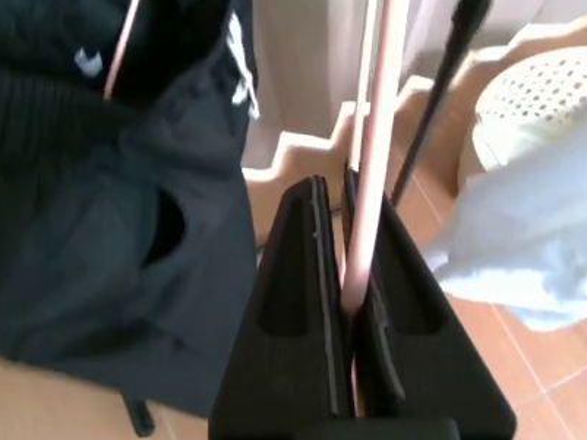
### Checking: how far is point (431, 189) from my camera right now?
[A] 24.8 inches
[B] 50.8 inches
B

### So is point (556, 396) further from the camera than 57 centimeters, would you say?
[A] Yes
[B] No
A

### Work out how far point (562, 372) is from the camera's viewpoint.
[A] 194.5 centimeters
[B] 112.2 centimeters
B

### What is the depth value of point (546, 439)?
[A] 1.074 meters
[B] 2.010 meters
A

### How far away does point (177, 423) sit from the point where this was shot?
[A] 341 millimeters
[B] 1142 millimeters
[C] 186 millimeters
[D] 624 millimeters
B

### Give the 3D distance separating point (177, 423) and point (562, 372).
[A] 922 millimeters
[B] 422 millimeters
A

